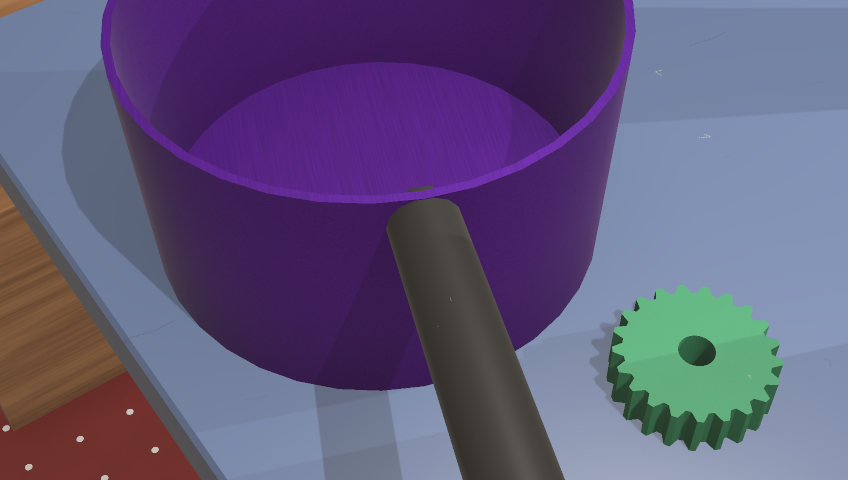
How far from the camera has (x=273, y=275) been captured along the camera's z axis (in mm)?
377

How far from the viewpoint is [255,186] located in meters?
0.349

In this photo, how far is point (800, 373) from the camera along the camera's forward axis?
42.2 centimetres

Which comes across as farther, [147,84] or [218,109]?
[218,109]

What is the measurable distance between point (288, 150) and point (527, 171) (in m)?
0.156

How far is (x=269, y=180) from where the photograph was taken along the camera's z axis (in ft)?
1.562

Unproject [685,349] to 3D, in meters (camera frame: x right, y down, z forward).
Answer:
(0.087, 0.037, 0.417)

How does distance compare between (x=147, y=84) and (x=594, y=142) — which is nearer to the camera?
(x=594, y=142)

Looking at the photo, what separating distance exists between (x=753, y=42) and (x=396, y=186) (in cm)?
17.5

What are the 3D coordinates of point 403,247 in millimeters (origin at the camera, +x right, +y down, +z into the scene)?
(-6, 2, 337)

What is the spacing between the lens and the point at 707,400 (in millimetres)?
394

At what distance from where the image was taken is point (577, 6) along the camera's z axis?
1.460 ft

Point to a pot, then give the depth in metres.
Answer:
(372,136), 0.492 metres

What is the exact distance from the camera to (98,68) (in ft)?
1.722

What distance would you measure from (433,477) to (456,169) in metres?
0.133

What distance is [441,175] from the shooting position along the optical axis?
18.80 inches

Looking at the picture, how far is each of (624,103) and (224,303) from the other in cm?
19.6

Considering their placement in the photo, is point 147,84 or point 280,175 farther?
point 280,175
